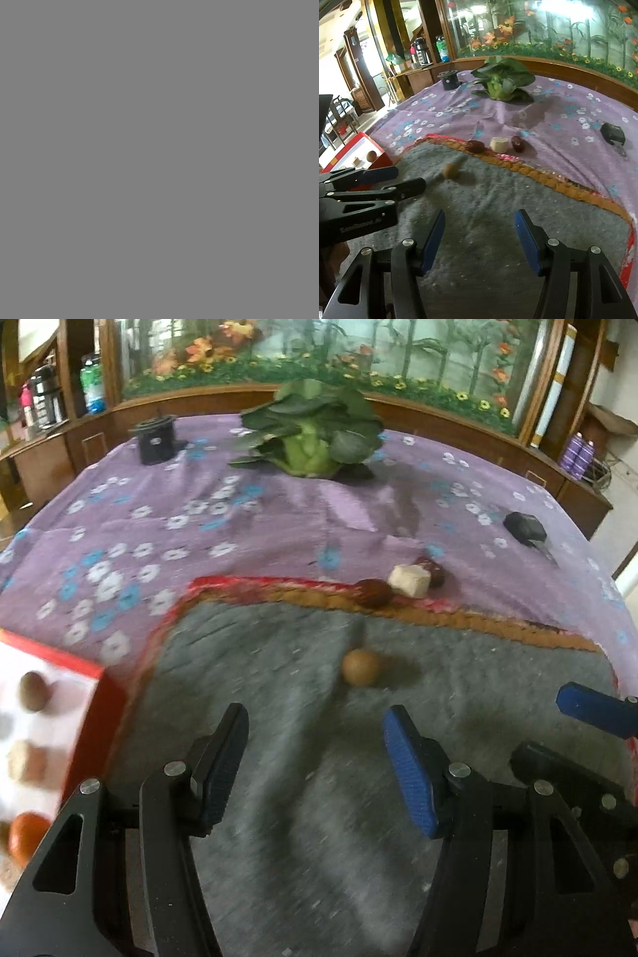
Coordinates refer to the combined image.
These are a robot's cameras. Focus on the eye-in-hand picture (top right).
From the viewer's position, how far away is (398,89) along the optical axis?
1.818 meters

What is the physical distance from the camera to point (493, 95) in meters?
0.348

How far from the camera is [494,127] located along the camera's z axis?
0.849 ft

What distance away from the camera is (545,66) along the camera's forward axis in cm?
89.4

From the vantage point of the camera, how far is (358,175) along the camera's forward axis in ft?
0.467

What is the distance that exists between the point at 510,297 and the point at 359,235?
0.139 meters

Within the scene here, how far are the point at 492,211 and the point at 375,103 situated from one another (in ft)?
12.994

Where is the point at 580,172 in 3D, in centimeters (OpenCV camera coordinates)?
(14.2, 1.5, 17.5)

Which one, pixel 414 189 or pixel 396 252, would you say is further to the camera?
pixel 414 189

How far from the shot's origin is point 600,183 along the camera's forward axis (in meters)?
0.159

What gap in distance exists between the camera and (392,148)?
30.1cm

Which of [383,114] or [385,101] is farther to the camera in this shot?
[385,101]

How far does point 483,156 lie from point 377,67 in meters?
4.745

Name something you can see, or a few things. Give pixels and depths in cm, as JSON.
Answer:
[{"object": "round brown fruit", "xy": [451, 170], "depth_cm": 19.6}, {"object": "pale chunk", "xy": [499, 144], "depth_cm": 21.2}]

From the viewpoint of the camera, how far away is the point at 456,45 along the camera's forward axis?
3.824 ft

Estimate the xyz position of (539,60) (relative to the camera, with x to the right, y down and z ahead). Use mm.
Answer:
(444, -748, 886)

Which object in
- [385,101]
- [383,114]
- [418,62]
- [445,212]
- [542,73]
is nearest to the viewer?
[445,212]

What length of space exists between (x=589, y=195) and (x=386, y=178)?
0.261 m
